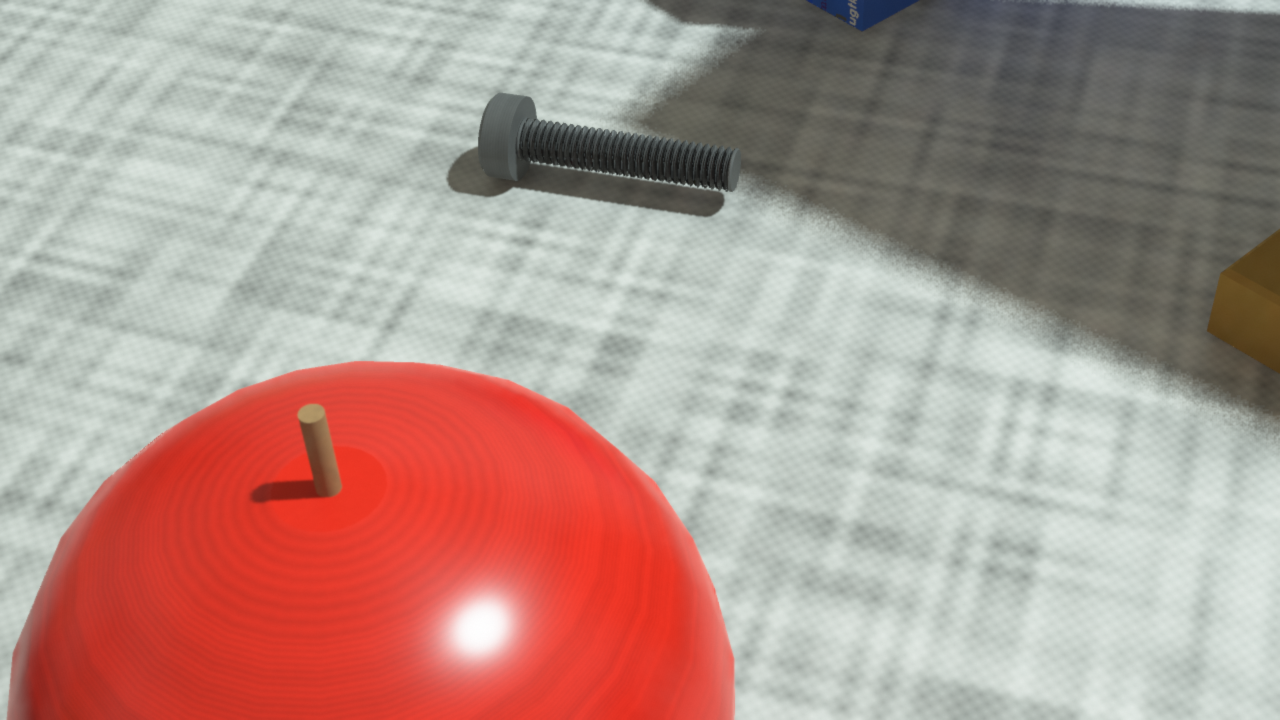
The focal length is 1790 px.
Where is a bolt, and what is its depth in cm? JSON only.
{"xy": [593, 149], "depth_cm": 31.5}
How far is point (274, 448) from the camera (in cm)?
17.8
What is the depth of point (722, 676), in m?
0.188
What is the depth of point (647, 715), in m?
0.172
